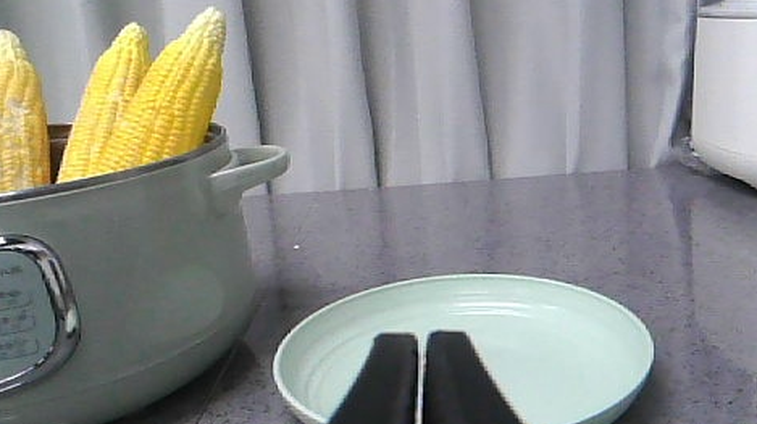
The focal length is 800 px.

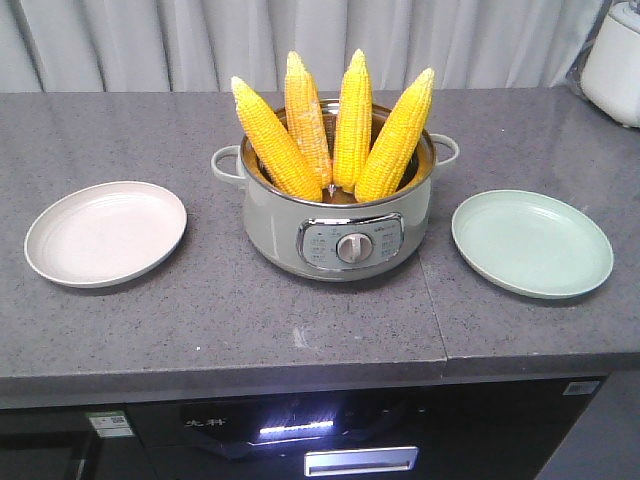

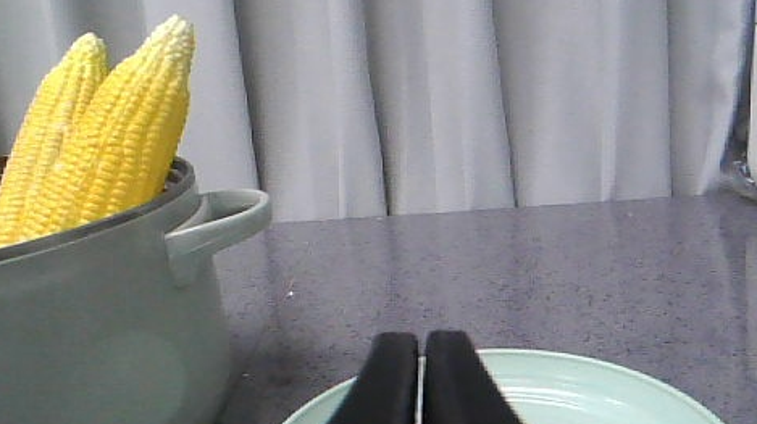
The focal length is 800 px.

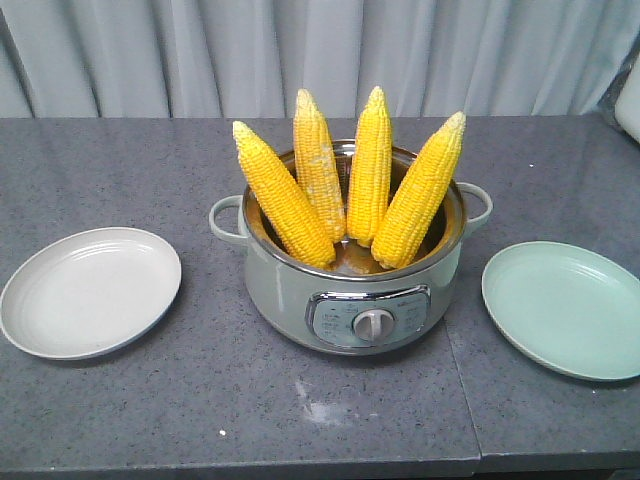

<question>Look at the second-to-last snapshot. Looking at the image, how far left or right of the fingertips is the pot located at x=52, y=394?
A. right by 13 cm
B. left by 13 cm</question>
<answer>B</answer>
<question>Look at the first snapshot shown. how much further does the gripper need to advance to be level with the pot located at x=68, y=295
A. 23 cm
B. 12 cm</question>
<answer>A</answer>
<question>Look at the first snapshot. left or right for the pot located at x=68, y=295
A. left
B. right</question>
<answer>A</answer>
